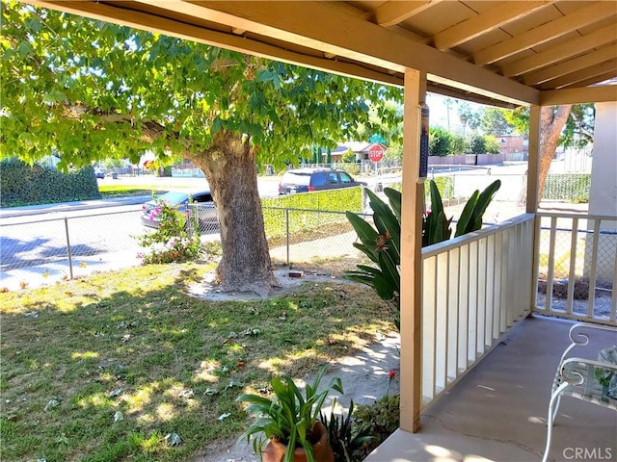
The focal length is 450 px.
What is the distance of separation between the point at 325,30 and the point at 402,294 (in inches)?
52.0

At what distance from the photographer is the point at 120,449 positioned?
2.63 meters

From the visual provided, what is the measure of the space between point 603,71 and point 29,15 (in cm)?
526

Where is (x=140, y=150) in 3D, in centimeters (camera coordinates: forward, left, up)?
(531, 200, 96)

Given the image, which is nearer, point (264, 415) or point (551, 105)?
point (264, 415)

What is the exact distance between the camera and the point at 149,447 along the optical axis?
2664 millimetres

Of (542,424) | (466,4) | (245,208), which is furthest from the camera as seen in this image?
(245,208)

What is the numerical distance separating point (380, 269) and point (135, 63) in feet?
10.2

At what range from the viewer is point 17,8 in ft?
15.2

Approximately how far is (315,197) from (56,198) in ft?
44.2

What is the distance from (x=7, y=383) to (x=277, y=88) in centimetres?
315

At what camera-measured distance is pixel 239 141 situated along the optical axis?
590 cm

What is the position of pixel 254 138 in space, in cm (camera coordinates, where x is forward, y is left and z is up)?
(404, 48, 84)

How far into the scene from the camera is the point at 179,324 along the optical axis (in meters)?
4.79

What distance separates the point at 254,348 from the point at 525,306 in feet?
8.00

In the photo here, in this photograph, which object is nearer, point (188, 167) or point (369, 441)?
point (369, 441)

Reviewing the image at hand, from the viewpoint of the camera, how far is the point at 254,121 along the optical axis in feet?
14.1

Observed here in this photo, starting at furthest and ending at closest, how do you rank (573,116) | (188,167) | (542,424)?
(188,167), (573,116), (542,424)

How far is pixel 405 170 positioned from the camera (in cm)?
219

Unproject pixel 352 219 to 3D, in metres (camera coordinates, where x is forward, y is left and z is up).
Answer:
(3.39, -0.33, 0.08)

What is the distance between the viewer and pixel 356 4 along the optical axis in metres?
1.79

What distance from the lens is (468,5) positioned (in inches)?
75.1

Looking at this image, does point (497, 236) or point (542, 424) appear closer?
point (542, 424)
